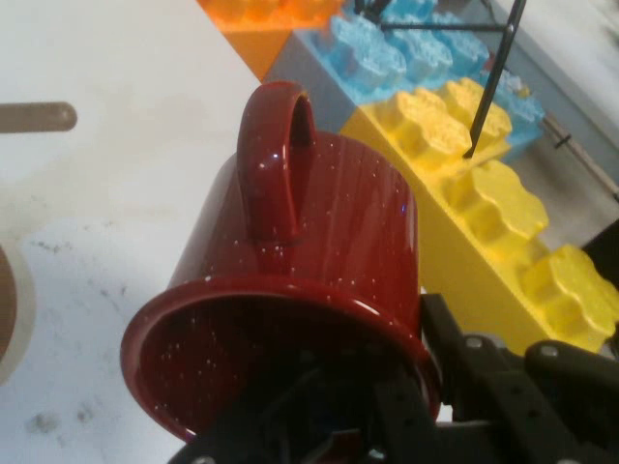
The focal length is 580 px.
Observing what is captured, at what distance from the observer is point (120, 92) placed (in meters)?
0.458

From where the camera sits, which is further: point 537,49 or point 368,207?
point 537,49

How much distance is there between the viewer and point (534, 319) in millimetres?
762

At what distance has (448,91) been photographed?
94.6cm

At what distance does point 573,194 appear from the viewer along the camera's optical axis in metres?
2.408

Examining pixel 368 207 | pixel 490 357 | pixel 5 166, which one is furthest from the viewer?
pixel 5 166

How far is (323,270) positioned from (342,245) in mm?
13

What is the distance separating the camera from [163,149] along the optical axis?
44.6 cm

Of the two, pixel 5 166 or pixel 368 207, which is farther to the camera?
pixel 5 166

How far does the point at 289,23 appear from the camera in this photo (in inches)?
33.82

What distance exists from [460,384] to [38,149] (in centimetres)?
34.2

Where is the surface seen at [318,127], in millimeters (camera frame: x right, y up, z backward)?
(13, 158, -886)

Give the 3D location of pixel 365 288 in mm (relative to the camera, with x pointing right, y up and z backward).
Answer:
(13, -14, -143)

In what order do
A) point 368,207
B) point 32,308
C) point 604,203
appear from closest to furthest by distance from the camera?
point 368,207, point 32,308, point 604,203

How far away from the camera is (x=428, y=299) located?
0.555 feet

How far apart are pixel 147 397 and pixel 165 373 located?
10 mm

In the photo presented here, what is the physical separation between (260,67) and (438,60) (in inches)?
12.32

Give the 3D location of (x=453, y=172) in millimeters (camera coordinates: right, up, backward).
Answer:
(209, 86, -857)

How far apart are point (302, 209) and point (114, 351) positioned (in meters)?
0.220

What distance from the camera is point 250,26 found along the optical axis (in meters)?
0.801

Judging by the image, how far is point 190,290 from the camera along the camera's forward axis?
137 millimetres

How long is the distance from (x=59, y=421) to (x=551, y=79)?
3.670 feet

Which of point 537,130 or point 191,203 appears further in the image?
point 537,130
